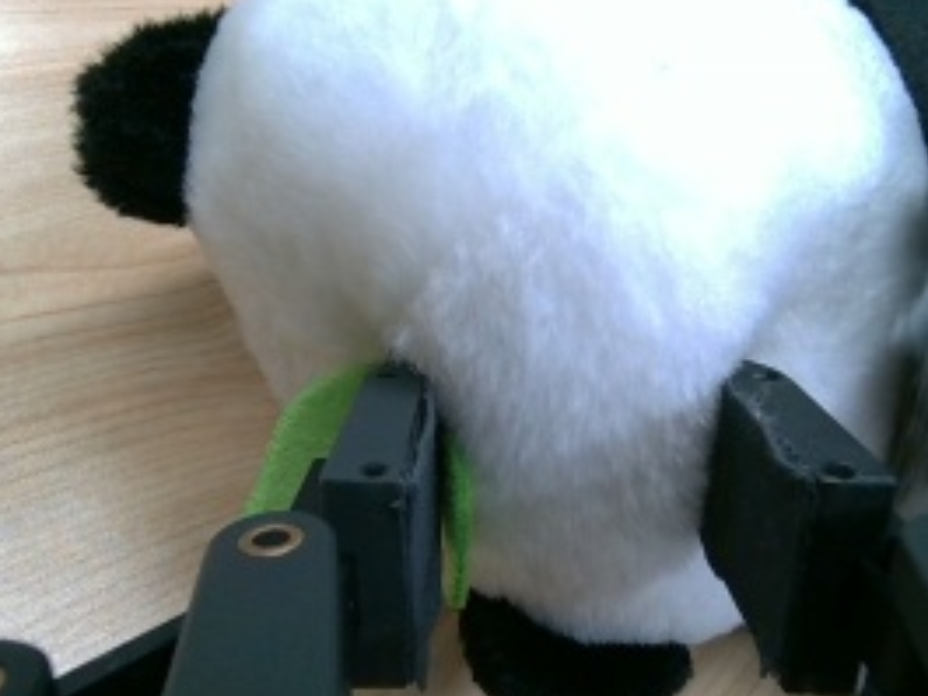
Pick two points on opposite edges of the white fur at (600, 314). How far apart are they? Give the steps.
Physical size: about 9.2 cm
Endpoints: (243, 314), (894, 314)
Apparent size = 894 - 243 = 651 px
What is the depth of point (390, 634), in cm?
7.9
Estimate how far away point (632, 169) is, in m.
0.08
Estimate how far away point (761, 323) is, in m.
0.09
